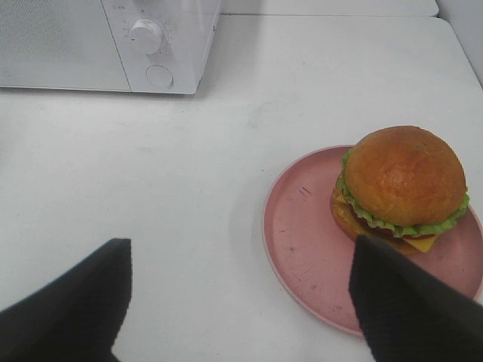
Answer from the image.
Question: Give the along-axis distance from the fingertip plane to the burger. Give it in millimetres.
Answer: 183 millimeters

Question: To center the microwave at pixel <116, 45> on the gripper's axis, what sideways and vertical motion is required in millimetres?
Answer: left 147 millimeters; up 45 millimeters

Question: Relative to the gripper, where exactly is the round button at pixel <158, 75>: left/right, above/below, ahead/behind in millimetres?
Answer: left 101 millimeters; up 7 millimeters; forward 410 millimeters

